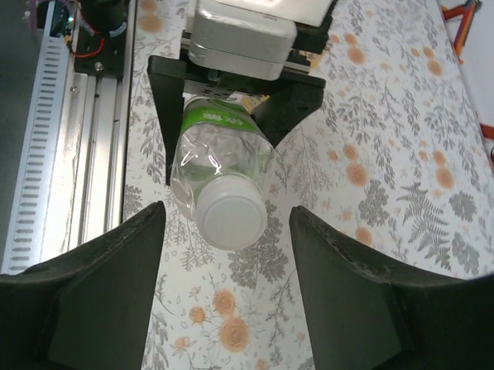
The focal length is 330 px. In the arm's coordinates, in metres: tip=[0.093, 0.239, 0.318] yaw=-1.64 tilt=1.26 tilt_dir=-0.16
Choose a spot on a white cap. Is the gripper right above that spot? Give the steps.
White cap: pixel (231, 212)
Going straight down, the gripper lands at: (227, 211)
Offset right in the picture: about 0.000 m
Offset up in the picture: about -0.002 m
Picture right, in the arm's axes = (cos(yaw), sin(yaw)) = (cos(-1.64), sin(-1.64)) = (-0.069, -0.998)
Picture up, in the arm's axes = (-sin(yaw), cos(yaw)) = (0.998, -0.069)
Move = offset right * picture right + offset up * picture up = 0.000 * (-0.069, -0.998) + (-0.002) * (0.998, -0.069) = (-0.002, 0.000) m
Target = tip + move = (0.093, 0.239) + (-0.002, 0.000) = (0.091, 0.239) m
Length of the move = sqrt((-0.002)^2 + 0.000^2) = 0.002 m
Lined up (within 0.02 m)? 0.002 < 0.02, so yes
